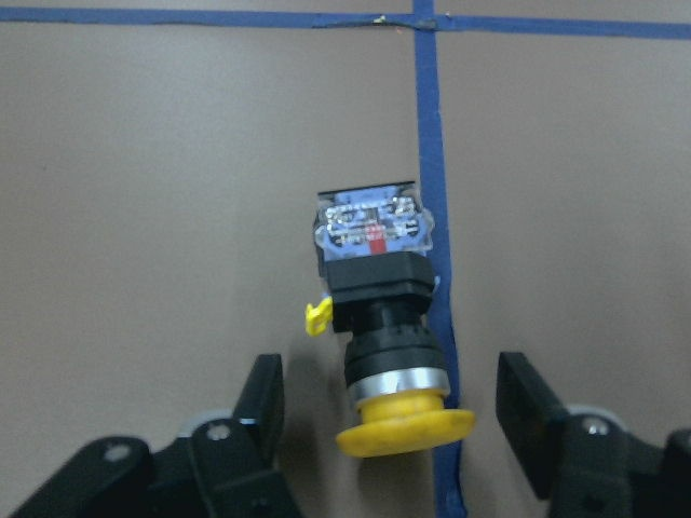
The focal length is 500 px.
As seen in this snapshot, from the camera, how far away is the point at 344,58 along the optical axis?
0.721 ft

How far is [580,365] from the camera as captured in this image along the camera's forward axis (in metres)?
0.162

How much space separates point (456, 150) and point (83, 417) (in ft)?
0.526

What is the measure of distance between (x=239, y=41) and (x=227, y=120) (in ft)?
0.149

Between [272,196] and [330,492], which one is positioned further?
[272,196]

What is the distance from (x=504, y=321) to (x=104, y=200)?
0.150 m

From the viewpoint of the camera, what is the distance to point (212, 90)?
8.27 inches

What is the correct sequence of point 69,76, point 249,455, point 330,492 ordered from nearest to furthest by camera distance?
point 249,455 → point 330,492 → point 69,76

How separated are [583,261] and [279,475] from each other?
0.138m

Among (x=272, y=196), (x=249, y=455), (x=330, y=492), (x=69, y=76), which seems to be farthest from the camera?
(x=69, y=76)

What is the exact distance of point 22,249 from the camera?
0.176 metres

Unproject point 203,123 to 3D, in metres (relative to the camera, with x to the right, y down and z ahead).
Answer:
(-0.058, -0.055, 0.202)

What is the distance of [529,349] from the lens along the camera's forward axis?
164mm

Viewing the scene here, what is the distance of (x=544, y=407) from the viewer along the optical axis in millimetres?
112

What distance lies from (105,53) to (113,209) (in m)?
0.082

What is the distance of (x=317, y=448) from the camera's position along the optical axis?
0.489 feet

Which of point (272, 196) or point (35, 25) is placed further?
point (35, 25)

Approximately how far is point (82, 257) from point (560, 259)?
0.169 metres

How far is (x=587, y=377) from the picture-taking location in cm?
16.1

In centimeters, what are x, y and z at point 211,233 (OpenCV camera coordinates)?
(-4.9, -1.0, 18.0)

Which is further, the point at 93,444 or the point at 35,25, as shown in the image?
the point at 35,25

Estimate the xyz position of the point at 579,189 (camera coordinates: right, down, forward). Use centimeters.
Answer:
(8.9, -2.8, 19.2)

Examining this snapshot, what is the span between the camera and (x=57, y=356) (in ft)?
0.523
